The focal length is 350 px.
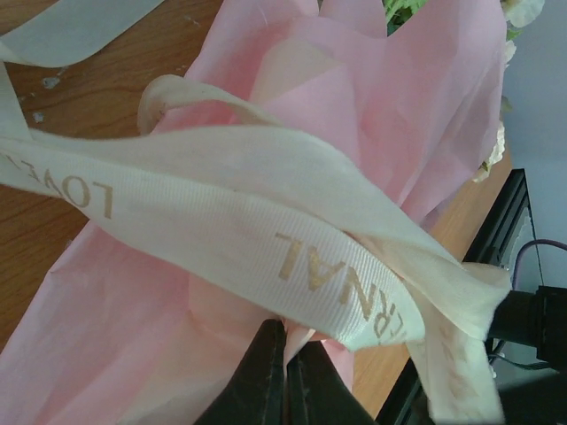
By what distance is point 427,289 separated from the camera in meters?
0.10

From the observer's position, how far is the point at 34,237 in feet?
0.47

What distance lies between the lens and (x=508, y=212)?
0.56 metres

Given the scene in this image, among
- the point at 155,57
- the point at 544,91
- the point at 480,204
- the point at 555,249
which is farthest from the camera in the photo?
the point at 555,249

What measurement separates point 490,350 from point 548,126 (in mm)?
371

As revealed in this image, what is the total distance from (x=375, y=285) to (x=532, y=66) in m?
0.63

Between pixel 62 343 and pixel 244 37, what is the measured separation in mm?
170

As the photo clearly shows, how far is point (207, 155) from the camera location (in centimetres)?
7.8

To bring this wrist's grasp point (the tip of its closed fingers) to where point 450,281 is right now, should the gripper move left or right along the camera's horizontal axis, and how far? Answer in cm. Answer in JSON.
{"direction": "right", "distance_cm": 4.7}

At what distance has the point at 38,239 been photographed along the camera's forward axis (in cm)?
14.6

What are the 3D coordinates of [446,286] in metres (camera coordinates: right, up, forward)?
(0.047, -0.021, 0.098)

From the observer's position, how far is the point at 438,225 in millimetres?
396

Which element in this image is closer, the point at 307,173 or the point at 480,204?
the point at 307,173

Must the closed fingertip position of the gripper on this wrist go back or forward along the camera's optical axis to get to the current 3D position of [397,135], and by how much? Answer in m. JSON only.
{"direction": "forward", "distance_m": 0.023}

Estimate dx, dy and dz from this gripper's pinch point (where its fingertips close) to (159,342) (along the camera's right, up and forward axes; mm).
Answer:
(-59, -26, 67)

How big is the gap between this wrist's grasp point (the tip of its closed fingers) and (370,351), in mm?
241

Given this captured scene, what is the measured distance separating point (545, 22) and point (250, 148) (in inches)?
24.52

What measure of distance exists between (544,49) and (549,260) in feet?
1.32

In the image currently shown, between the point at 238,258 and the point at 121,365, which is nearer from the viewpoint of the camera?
the point at 238,258

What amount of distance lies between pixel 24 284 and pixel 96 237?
0.04 m

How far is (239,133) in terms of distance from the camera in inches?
3.14

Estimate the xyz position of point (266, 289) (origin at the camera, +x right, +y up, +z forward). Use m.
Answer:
(-0.003, -0.017, 0.077)

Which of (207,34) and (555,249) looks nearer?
(207,34)

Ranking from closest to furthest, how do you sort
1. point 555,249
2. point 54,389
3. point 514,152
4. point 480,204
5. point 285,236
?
point 285,236 < point 54,389 < point 480,204 < point 514,152 < point 555,249

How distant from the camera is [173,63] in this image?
18.6cm

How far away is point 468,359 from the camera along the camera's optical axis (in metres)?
0.12

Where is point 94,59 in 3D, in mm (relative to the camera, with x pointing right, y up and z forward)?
(-87, 72, 161)
